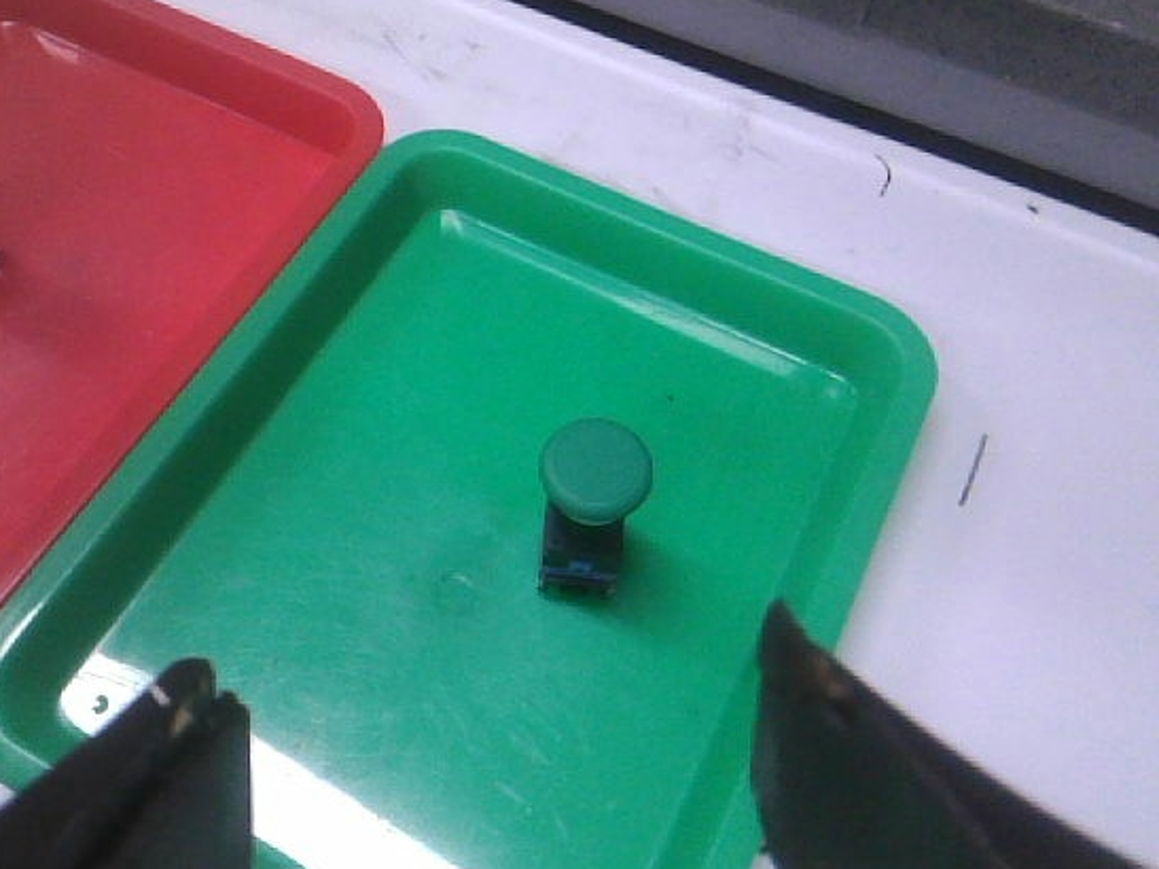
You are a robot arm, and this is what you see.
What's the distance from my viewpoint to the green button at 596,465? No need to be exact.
0.34 metres

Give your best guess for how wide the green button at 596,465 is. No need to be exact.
0.04 metres

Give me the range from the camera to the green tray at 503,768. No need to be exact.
0.36 metres

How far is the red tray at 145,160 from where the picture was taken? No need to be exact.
0.51 metres

